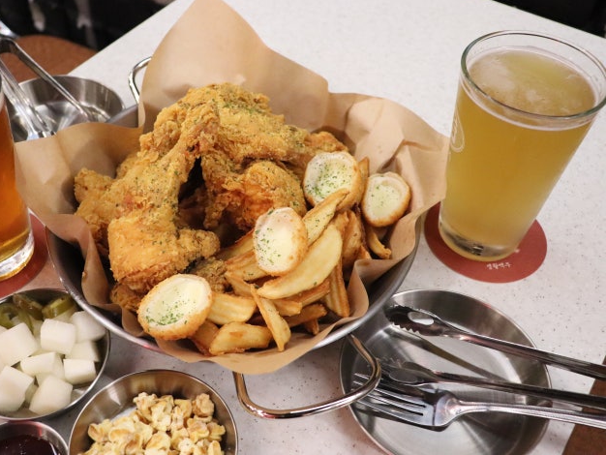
| the brown parchment paper liner/the spot at pixel x=340, y=352 closer to camera | the spot at pixel x=340, y=352 |
| the spot at pixel x=49, y=371 depth value | 24.0 inches |
| the spot at pixel x=215, y=312 depth from viewpoint | 23.1 inches |
